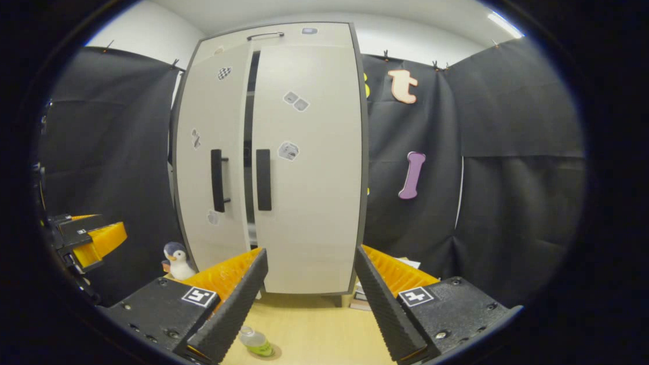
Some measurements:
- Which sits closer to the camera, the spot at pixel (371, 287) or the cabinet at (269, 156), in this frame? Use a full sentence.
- Of the spot at pixel (371, 287) and the cabinet at (269, 156), the lower depth value goes to the spot at pixel (371, 287).
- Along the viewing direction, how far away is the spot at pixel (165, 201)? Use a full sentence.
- In this image, the depth of the spot at pixel (165, 201) is roughly 82.2 cm.
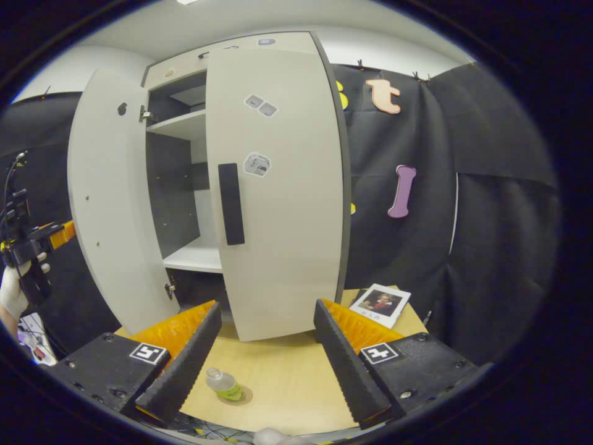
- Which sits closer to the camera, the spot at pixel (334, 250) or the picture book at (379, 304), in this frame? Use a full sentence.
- Of the spot at pixel (334, 250) and the picture book at (379, 304), the lower depth value goes to the spot at pixel (334, 250).
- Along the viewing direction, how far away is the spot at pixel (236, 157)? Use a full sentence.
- In this image, the depth of the spot at pixel (236, 157) is roughly 31.1 cm.
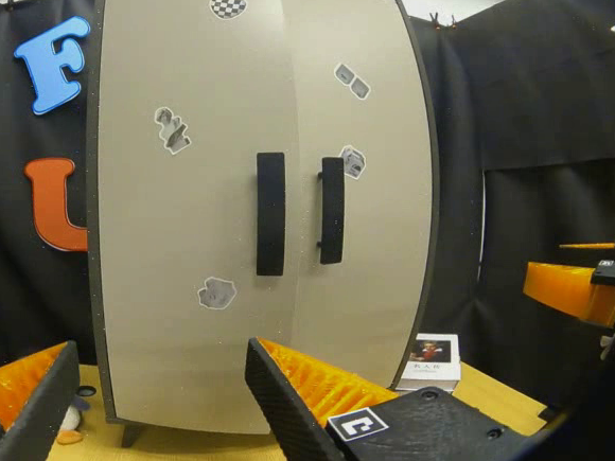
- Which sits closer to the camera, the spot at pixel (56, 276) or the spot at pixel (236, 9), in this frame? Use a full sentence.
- Of the spot at pixel (56, 276) and the spot at pixel (236, 9), the lower depth value goes to the spot at pixel (236, 9).
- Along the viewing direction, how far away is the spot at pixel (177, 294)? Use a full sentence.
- In this image, the depth of the spot at pixel (177, 294) is roughly 37.8 cm.
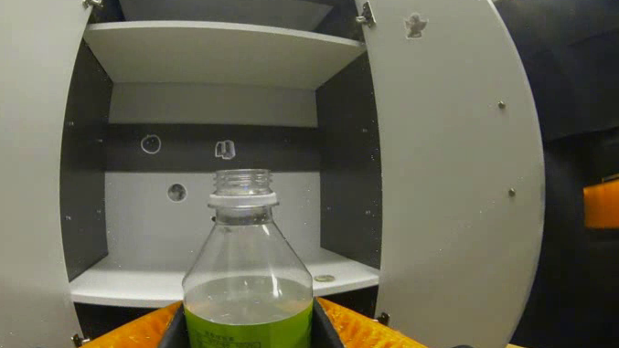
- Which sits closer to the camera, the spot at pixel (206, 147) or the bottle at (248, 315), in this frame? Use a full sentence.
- Of the spot at pixel (206, 147) and the bottle at (248, 315), the lower depth value goes to the bottle at (248, 315).
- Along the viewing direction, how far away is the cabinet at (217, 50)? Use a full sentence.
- In this image, the depth of the cabinet at (217, 50) is roughly 42.6 cm.
